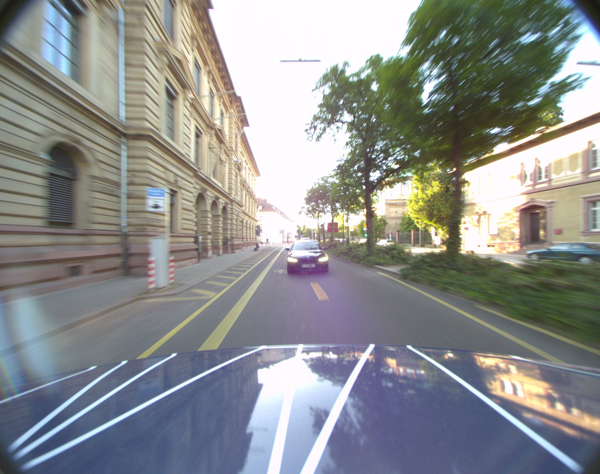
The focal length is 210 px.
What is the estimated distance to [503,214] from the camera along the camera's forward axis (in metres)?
21.7

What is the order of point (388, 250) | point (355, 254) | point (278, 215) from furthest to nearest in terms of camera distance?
point (278, 215), point (355, 254), point (388, 250)

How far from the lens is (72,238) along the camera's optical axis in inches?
262

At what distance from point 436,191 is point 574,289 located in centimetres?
2898

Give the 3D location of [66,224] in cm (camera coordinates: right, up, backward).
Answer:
(-738, 48, -664)

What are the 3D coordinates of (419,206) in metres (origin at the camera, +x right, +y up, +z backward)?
(16.26, 4.54, -29.06)

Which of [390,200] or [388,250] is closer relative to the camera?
[388,250]

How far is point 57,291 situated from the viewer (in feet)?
18.9

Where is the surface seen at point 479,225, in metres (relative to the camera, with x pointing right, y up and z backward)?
(20.73, 1.56, -24.44)

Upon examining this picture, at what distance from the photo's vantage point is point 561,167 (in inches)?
676

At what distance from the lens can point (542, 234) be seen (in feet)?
62.9

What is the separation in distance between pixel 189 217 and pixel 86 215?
5069 millimetres

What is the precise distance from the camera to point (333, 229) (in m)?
23.4

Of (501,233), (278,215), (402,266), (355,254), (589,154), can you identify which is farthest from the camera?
(278,215)

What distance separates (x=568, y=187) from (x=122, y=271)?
2973 centimetres

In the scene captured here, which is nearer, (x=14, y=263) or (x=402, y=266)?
(x=14, y=263)

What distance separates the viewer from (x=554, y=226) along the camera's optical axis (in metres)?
17.5

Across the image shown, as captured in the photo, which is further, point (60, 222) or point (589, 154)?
point (589, 154)

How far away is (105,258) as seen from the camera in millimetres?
7293

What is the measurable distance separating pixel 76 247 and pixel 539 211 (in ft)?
104

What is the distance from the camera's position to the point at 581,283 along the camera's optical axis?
4.27m

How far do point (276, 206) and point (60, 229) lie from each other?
70816mm

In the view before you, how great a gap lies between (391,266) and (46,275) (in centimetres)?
1199
